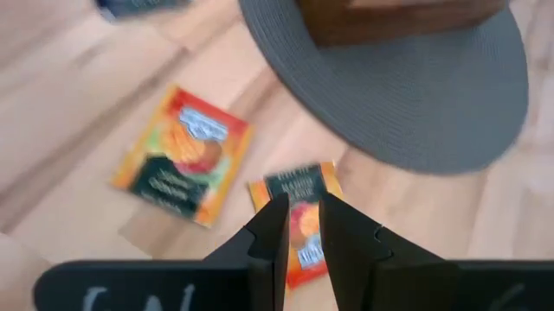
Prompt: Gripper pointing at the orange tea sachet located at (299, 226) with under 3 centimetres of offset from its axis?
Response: No

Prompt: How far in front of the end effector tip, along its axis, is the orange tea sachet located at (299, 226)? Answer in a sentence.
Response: Measured along the approach axis, the fingertips are short of the orange tea sachet located at (299, 226) by 6.8 centimetres.

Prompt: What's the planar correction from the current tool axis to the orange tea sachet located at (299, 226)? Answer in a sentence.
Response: The sideways and vertical offset from the gripper's axis to the orange tea sachet located at (299, 226) is 0.3 centimetres to the right and 5.4 centimetres down.

